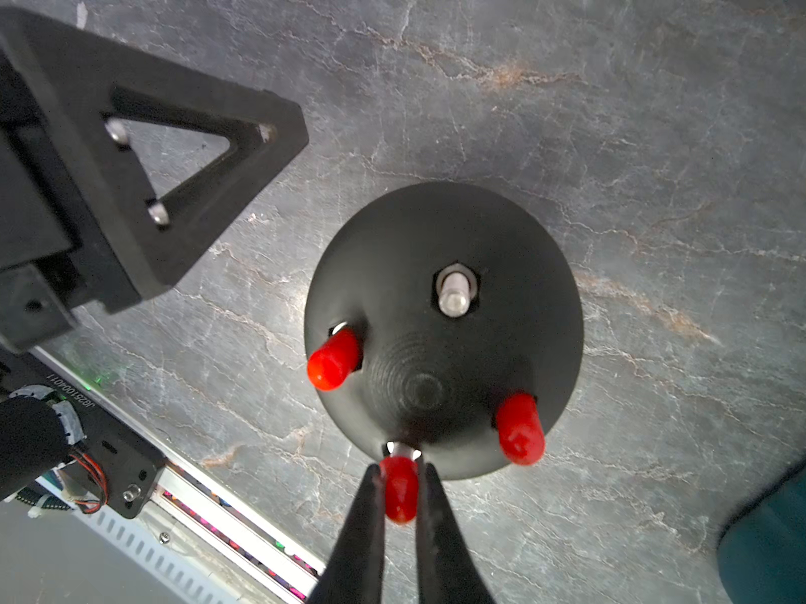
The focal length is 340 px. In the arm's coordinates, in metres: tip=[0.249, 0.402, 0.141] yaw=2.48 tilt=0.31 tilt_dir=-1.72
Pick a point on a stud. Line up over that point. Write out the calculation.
Stud: at (400, 447)
Spot straight below the gripper: (398, 487)
Error right in the picture ≈ -0.001 m
Error up in the picture ≈ 0.005 m
Picture right, in the arm's axes = (cos(yaw), sin(yaw)) = (cos(2.48), sin(2.48)) = (-0.789, 0.614)
Picture up, in the arm's axes = (-sin(yaw), cos(yaw)) = (-0.614, -0.789)
Move = error right × picture right + error up × picture up = -0.001 × (-0.789, 0.614) + 0.005 × (-0.614, -0.789) = (-0.002, -0.005) m
Goal = tip + move = (0.249, 0.402) + (-0.002, -0.005) = (0.247, 0.397) m
Length of the move = √((-0.002)² + (-0.005)²) = 0.005 m
Lined up already (within 0.02 m)? 0.005 < 0.02, so yes
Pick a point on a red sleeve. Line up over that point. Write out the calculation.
Red sleeve: at (400, 491)
Spot straight below the gripper: (398, 487)
Error right in the picture ≈ 0.001 m
Error up in the picture ≈ 0.003 m
Picture right, in the arm's axes = (cos(yaw), sin(yaw)) = (cos(2.48), sin(2.48)) = (-0.789, 0.614)
Picture up, in the arm's axes = (-sin(yaw), cos(yaw)) = (-0.614, -0.789)
Move = error right × picture right + error up × picture up = 0.001 × (-0.789, 0.614) + 0.003 × (-0.614, -0.789) = (-0.003, -0.002) m
Goal = tip + move = (0.249, 0.402) + (-0.003, -0.002) = (0.246, 0.400) m
Length of the move = √((-0.003)² + (-0.002)²) = 0.004 m
Lined up already (within 0.02 m)? 0.004 < 0.02, so yes
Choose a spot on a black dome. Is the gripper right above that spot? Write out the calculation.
Black dome: at (459, 355)
Spot straight below the gripper: (398, 487)
Error right in the picture ≈ 0.016 m
Error up in the picture ≈ 0.031 m
Picture right, in the arm's axes = (cos(yaw), sin(yaw)) = (cos(2.48), sin(2.48)) = (-0.789, 0.614)
Picture up, in the arm's axes = (-sin(yaw), cos(yaw)) = (-0.614, -0.789)
Move = error right × picture right + error up × picture up = 0.016 × (-0.789, 0.614) + 0.031 × (-0.614, -0.789) = (-0.032, -0.015) m
Goal = tip + move = (0.249, 0.402) + (-0.032, -0.015) = (0.217, 0.387) m
Length of the move = √((-0.032)² + (-0.015)²) = 0.035 m
Lined up (within 0.02 m)? 0.035 ≥ 0.02, so no
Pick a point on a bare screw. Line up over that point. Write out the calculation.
Bare screw: at (454, 293)
Spot straight below the gripper: (398, 487)
Error right in the picture ≈ 0.014 m
Error up in the picture ≈ 0.050 m
Picture right, in the arm's axes = (cos(yaw), sin(yaw)) = (cos(2.48), sin(2.48)) = (-0.789, 0.614)
Picture up, in the arm's axes = (-sin(yaw), cos(yaw)) = (-0.614, -0.789)
Move = error right × picture right + error up × picture up = 0.014 × (-0.789, 0.614) + 0.050 × (-0.614, -0.789) = (-0.042, -0.031) m
Goal = tip + move = (0.249, 0.402) + (-0.042, -0.031) = (0.207, 0.371) m
Length of the move = √((-0.042)² + (-0.031)²) = 0.052 m
Lined up already (within 0.02 m)? 0.052 ≥ 0.02, so no
